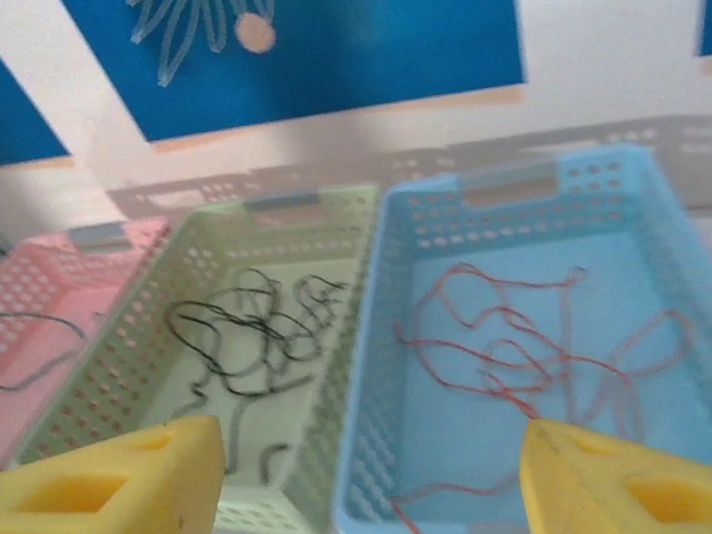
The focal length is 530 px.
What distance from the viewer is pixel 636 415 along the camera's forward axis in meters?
0.33

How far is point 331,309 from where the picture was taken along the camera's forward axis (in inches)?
18.96

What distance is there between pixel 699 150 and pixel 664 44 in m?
0.10

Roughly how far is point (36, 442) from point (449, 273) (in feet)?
1.11

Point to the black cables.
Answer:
[253,328]

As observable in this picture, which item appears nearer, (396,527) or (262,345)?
(396,527)

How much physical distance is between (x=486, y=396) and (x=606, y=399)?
7.7cm

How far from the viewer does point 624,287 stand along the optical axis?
397 mm

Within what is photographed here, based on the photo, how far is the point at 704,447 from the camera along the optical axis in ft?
0.98

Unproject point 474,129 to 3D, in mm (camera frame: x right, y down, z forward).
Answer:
(108, -126, 475)

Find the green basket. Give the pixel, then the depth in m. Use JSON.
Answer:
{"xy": [340, 201], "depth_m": 0.483}

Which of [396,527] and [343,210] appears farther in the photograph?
[343,210]

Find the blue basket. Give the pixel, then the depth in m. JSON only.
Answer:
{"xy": [635, 167], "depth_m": 0.394}

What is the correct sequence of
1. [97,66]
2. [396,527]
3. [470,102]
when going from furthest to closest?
[97,66]
[470,102]
[396,527]

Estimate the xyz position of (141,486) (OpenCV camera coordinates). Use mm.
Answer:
(-27, 28, 68)

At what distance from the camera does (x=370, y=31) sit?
0.44 m

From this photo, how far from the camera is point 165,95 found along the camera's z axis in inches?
21.45

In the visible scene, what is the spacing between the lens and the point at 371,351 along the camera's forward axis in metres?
0.34

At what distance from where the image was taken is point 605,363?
357mm

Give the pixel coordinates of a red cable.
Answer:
(525,355)

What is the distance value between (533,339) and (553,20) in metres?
0.24
